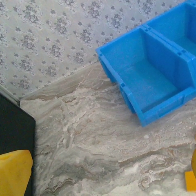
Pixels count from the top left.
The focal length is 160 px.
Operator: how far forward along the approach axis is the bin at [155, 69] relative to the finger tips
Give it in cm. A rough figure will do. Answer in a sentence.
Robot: Looking down the gripper's axis, the fingertips are behind the bin at [155, 69] by 41 cm.
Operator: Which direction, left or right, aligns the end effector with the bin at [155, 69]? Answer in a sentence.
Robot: With respect to the fingers, the bin at [155, 69] is located on the right.
